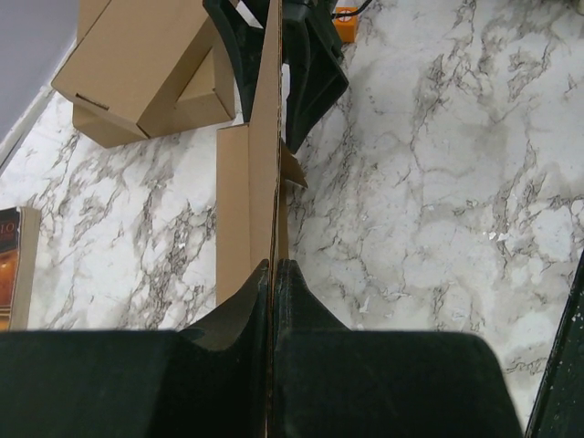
What's the camera depth reading for pixel column 244, row 344 in cm?
Answer: 6.7
How far is pixel column 325, row 77 from me, looking through this camera in cm?
Answer: 30.2
Not the pixel distance, the real one: how far is pixel column 244, row 344 from pixel column 325, row 77 in cm?
Answer: 27.9
Pixel column 369, row 187 — depth in cm?
Answer: 40.9
